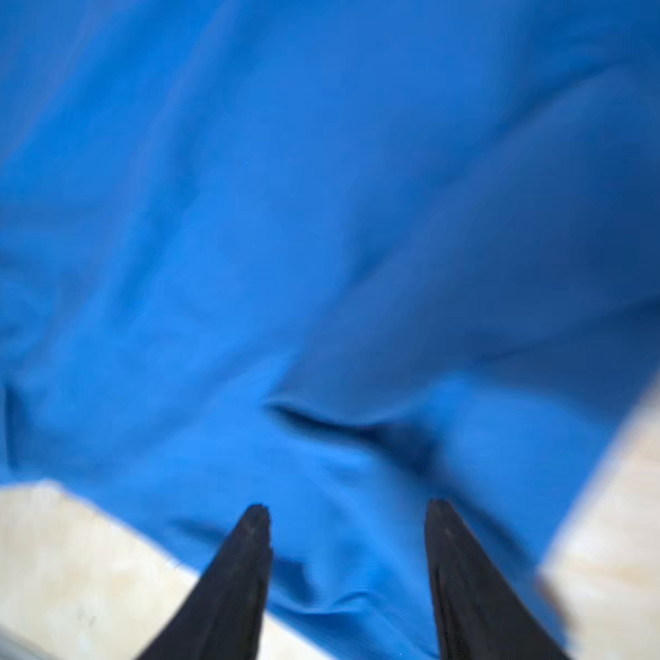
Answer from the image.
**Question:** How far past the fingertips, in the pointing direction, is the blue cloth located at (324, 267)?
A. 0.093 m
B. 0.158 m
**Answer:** A

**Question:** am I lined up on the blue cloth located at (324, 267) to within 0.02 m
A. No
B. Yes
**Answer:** A

